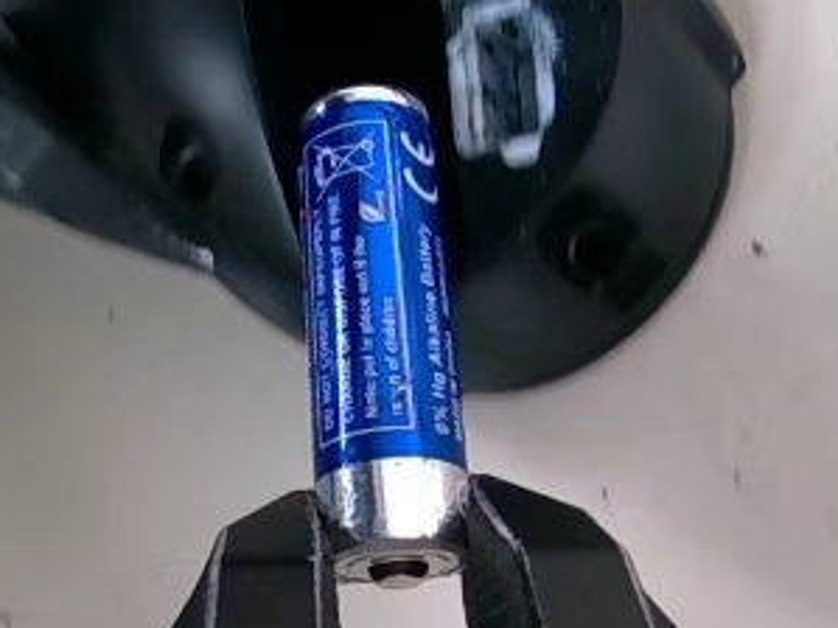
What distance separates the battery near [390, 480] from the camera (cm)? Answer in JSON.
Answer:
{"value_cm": 9.7}
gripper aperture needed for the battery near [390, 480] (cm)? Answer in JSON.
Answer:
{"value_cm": 1.4}
